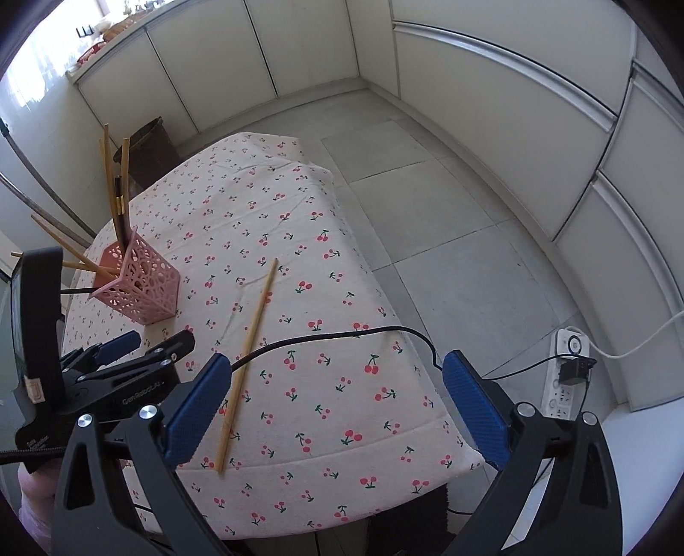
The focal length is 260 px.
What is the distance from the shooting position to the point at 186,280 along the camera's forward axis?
0.317 metres

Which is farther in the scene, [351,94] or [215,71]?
[351,94]

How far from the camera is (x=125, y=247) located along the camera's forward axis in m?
0.227

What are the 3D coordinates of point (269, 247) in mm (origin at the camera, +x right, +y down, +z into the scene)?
(-83, -43, 314)

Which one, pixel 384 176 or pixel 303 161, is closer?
pixel 303 161

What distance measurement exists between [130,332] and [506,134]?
731 millimetres

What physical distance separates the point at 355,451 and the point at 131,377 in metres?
0.181

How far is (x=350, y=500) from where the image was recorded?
0.170 metres

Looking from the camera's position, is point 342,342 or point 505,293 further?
point 505,293

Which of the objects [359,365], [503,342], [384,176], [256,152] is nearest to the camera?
[359,365]

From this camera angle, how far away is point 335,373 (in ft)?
0.754

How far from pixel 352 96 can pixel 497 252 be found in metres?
1.025

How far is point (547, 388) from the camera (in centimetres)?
36.6

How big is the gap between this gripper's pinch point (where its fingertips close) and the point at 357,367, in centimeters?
10.8

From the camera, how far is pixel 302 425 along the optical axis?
21.1cm

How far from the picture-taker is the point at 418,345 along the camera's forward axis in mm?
488

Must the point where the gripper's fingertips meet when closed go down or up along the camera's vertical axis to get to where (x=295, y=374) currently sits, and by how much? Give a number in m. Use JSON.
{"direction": "down", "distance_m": 0.049}

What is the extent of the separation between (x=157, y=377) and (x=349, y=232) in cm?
26.9

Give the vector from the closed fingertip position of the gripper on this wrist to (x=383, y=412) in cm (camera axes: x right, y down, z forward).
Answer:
(3.8, 7.5, 7.5)

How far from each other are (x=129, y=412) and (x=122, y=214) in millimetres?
216

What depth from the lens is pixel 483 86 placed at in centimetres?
40.2

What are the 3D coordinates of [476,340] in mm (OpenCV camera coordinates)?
(278, 115, 465)

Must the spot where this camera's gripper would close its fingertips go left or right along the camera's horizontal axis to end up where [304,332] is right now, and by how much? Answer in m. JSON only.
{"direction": "left", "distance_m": 0.034}

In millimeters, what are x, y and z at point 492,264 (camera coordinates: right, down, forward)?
(356, -41, 533)

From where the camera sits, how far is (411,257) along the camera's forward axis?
0.579 metres

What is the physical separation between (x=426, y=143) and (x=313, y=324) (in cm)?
80.5

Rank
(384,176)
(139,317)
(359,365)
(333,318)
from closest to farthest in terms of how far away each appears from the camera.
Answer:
1. (359,365)
2. (333,318)
3. (139,317)
4. (384,176)
